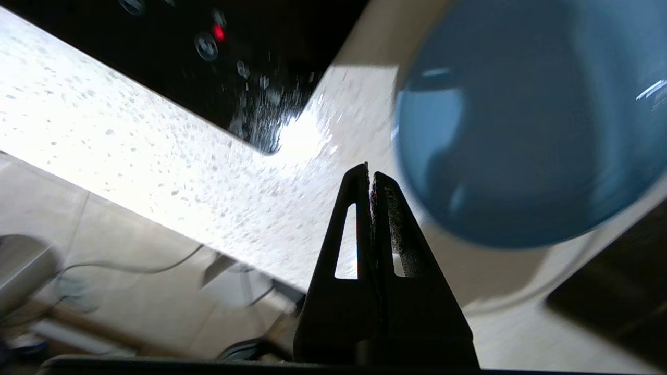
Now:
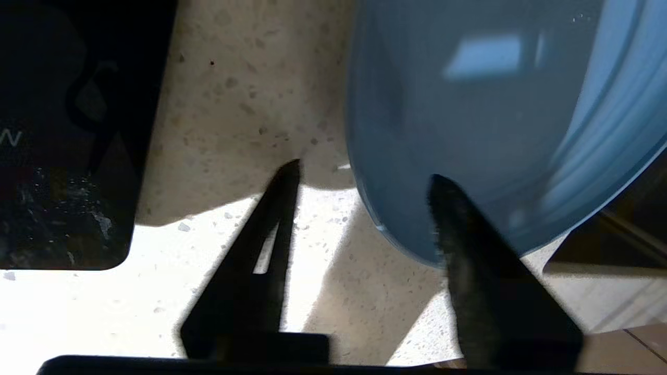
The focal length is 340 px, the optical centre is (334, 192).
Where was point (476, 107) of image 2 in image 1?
[487, 135]
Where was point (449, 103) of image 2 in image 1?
[467, 126]
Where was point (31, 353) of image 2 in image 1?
[214, 189]
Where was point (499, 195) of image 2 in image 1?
[499, 204]
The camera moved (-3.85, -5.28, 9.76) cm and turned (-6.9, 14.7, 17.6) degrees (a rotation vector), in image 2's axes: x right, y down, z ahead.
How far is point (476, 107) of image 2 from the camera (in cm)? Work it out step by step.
Same point in image 1: (487, 135)
Lens distortion: small
Corrected for the turn = (487, 135) rotated by (6.9, -14.7, -17.6) degrees = (367, 68)
Disparity in x = 367 - 476 = -109 px
Pixels from centre = 367 - 334 = 33 px
Depth = (focal length * move right - pixels from centre * move ahead) / disparity = (340 * (-3.85) - 33 * 9.76) / (-109) = (-1309 - 322.08) / (-109) = -1631.08 / (-109) = 15.0 cm
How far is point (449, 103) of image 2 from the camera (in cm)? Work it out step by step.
Same point in image 1: (467, 126)
Lens distortion: small
Corrected for the turn = (467, 126) rotated by (6.9, -14.7, -17.6) degrees = (347, 64)
Disparity in x = 347 - 449 = -102 px
Pixels from centre = 347 - 334 = 13 px
Depth = (focal length * move right - pixels from centre * move ahead) / disparity = (340 * (-3.85) - 13 * 9.76) / (-102) = (-1309 - 126.88) / (-102) = -1435.88 / (-102) = 14.1 cm
